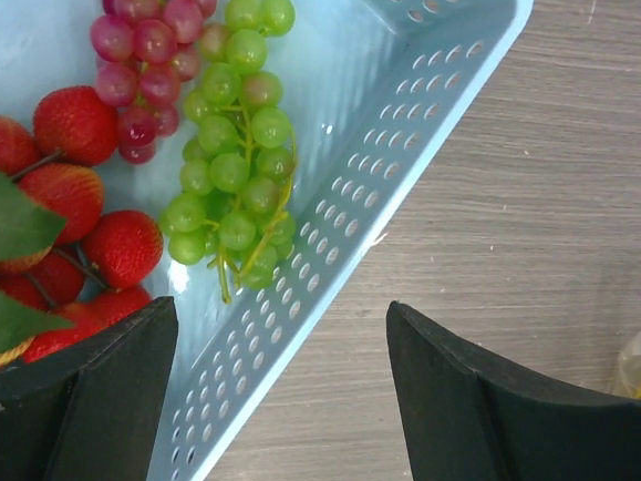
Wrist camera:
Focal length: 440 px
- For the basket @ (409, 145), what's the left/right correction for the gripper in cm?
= right: 5.3
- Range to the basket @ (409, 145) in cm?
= 18.1
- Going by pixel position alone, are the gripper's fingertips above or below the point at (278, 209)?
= below
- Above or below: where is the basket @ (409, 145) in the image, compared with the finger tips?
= above
